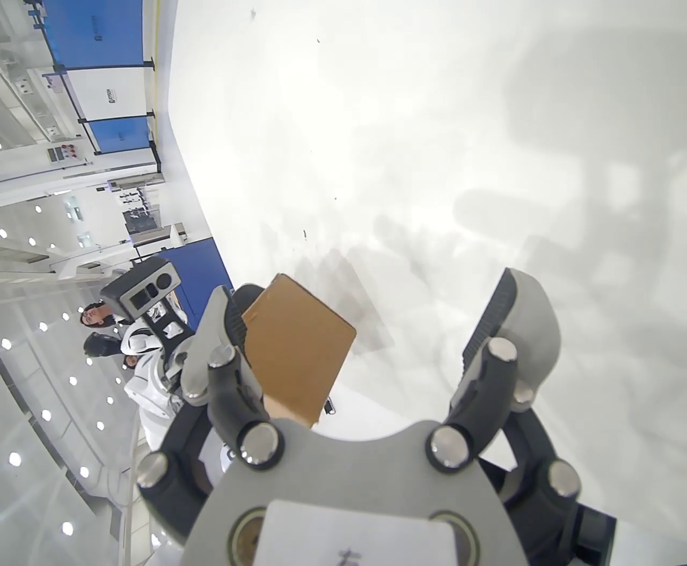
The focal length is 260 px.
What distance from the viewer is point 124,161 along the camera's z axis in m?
4.170

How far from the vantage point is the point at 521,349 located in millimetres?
77

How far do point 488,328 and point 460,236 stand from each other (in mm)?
74

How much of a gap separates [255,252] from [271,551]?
42.6 centimetres

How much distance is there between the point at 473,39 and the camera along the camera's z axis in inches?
4.32

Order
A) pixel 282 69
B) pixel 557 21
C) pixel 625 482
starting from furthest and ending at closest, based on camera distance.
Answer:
pixel 282 69 → pixel 625 482 → pixel 557 21

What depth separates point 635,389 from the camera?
10.9 centimetres

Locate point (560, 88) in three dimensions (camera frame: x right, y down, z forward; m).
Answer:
(0.079, -0.072, 0.095)

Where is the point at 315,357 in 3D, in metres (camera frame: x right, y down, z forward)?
(-0.029, 0.066, 0.202)

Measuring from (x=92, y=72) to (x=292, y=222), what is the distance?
16.181ft

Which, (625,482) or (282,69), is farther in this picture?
(282,69)

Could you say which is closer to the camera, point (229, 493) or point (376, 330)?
point (229, 493)

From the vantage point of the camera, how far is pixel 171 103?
529mm

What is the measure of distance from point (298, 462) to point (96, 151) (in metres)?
6.152

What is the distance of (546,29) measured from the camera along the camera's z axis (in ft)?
0.298

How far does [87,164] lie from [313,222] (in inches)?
232.69

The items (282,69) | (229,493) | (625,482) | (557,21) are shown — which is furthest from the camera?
(282,69)

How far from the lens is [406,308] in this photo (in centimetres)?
20.2

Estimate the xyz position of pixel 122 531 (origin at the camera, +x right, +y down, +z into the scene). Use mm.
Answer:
(-3954, 4377, 3727)

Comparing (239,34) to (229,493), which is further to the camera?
(239,34)

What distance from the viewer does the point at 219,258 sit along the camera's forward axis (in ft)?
4.051

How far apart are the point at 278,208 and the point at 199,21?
0.267 meters

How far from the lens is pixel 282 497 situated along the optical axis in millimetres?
50
